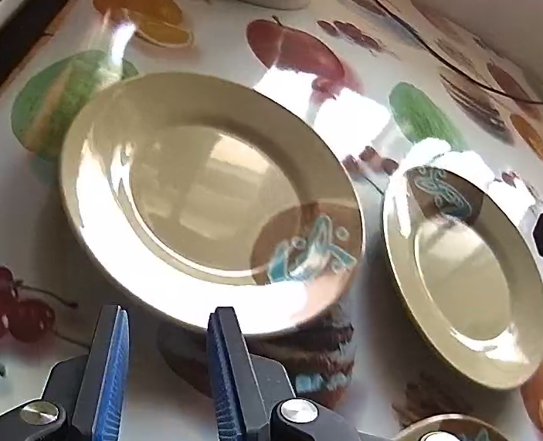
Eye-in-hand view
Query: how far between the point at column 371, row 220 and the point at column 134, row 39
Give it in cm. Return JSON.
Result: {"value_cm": 18.1}
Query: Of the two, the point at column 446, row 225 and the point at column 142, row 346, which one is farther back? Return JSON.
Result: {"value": "point at column 446, row 225"}
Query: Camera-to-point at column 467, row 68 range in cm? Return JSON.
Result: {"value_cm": 51.6}
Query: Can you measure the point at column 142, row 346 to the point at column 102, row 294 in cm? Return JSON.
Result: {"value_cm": 2.6}
